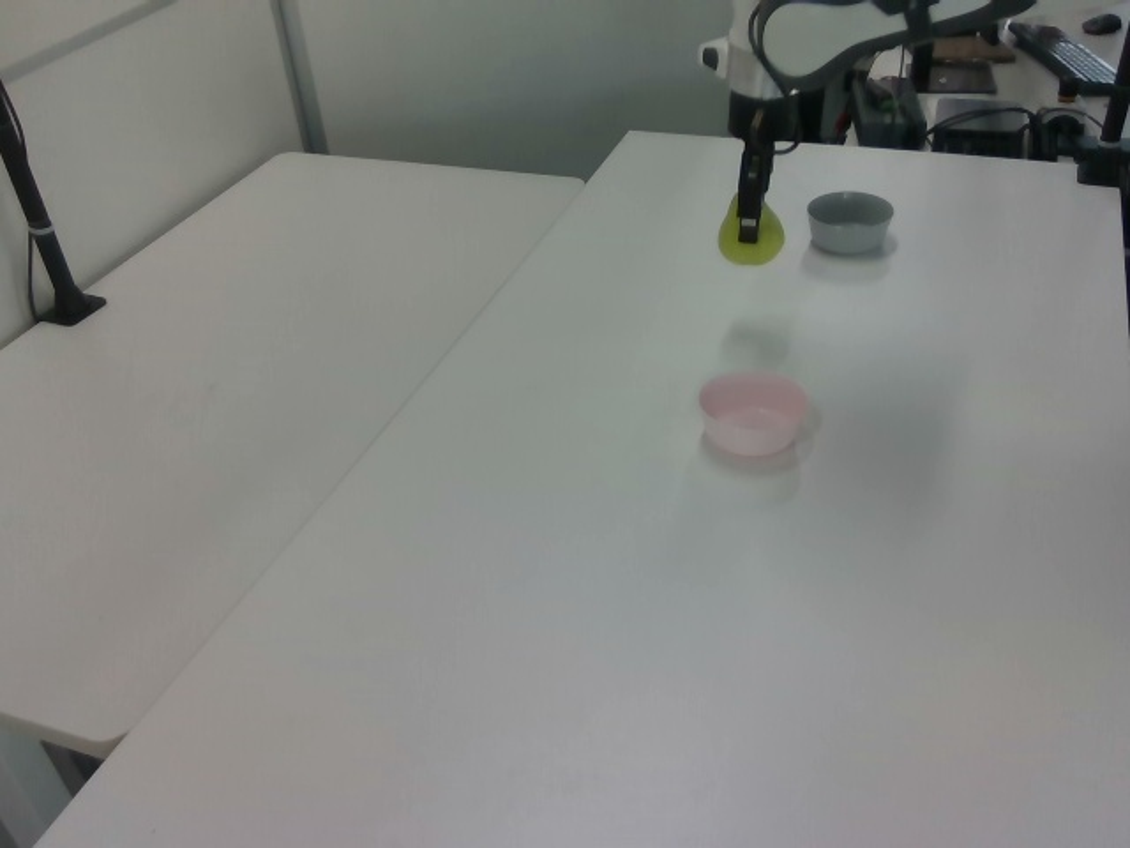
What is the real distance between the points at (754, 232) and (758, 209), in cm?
5.3
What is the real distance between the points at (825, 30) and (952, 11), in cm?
11.1
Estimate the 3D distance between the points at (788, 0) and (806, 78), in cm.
7.2
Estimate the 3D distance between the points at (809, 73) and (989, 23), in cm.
16.0
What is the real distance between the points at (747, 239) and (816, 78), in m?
0.275
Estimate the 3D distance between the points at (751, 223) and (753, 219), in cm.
0.5
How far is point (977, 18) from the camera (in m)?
0.916
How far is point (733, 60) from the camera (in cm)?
114.7
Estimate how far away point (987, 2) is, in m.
0.904
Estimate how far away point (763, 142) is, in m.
1.187
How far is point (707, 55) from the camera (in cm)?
120.3
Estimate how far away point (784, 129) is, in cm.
118.4
